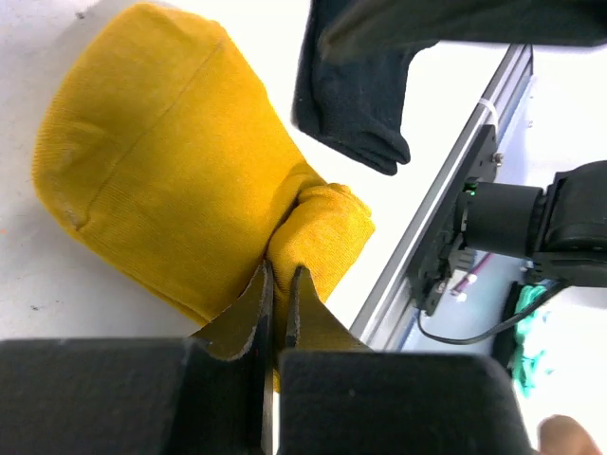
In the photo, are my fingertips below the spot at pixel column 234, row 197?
yes
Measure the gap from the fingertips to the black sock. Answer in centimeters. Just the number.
7.9
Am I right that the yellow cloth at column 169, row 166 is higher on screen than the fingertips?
yes
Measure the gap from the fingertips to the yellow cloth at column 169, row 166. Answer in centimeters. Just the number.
6.2
